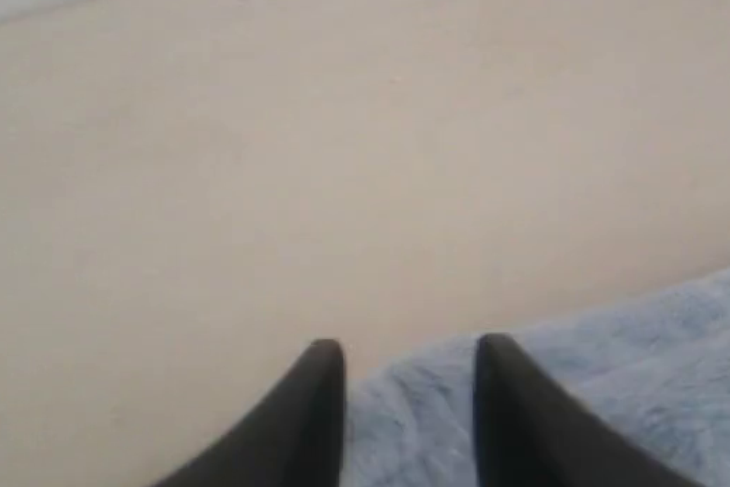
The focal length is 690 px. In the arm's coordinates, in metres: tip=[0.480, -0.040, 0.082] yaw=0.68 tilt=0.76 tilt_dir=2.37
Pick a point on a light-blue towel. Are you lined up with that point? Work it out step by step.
Light-blue towel: pixel (729, 372)
Spot straight below the gripper: (450, 463)
Gap right in the picture ≈ 0.086 m
Gap up in the picture ≈ 0.027 m
Picture right, in the arm's axes = (cos(yaw), sin(yaw)) = (cos(0.68), sin(0.68)) = (0.778, 0.629)
Picture up, in the arm's axes = (-sin(yaw), cos(yaw)) = (-0.629, 0.778)
Move = gap right · picture right + gap up · picture up = 0.086 · (0.778, 0.629) + 0.027 · (-0.629, 0.778) = (0.050, 0.075) m
Goal = tip + move = (0.480, -0.040) + (0.050, 0.075) = (0.530, 0.035) m
Distance to move = √(0.050² + 0.075²) = 0.090 m
Lined up (within 0.02 m)? 0.090 ≥ 0.02, so no
